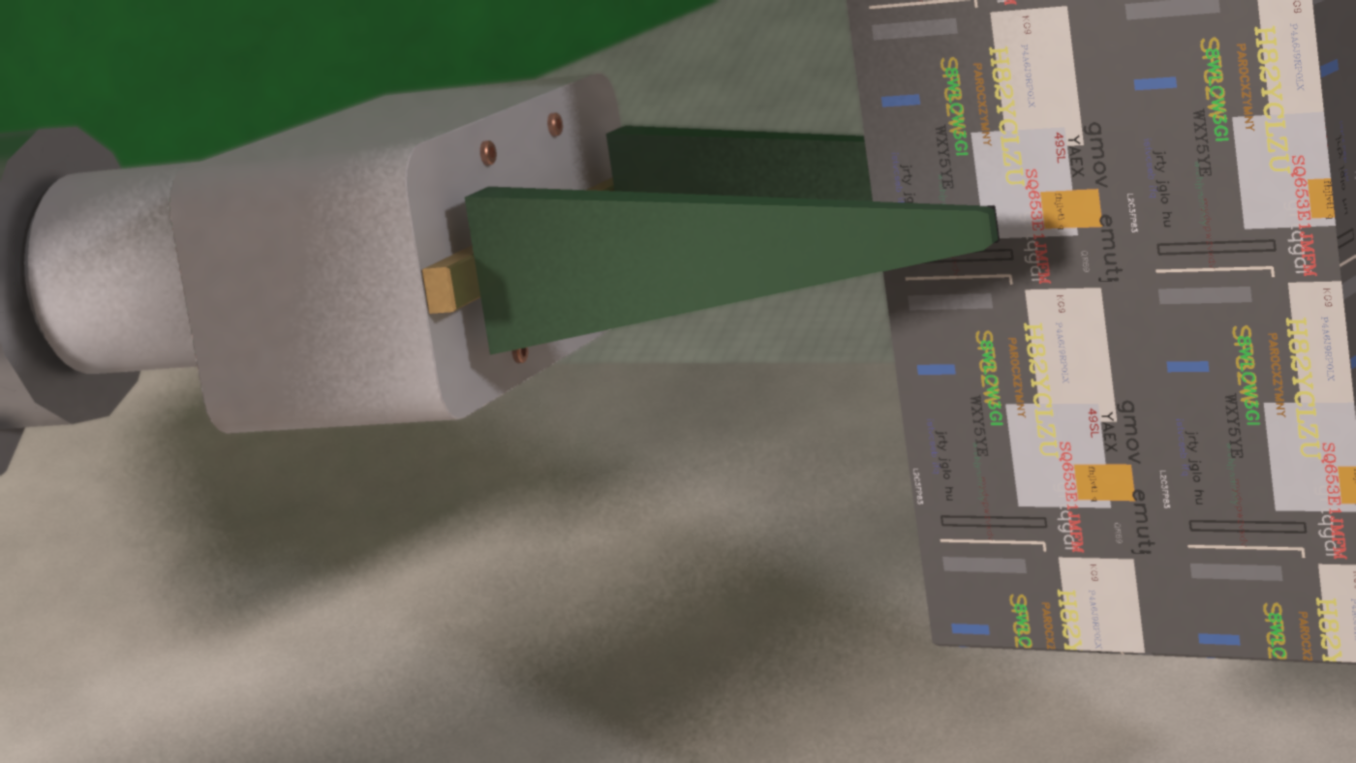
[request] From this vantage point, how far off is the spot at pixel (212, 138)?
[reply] 282.9 cm
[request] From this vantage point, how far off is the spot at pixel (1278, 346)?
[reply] 56.2 cm
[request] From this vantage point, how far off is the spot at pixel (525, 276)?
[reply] 59.7 cm
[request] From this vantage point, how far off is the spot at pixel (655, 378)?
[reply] 83.5 cm
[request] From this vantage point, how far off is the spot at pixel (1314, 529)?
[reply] 56.7 cm
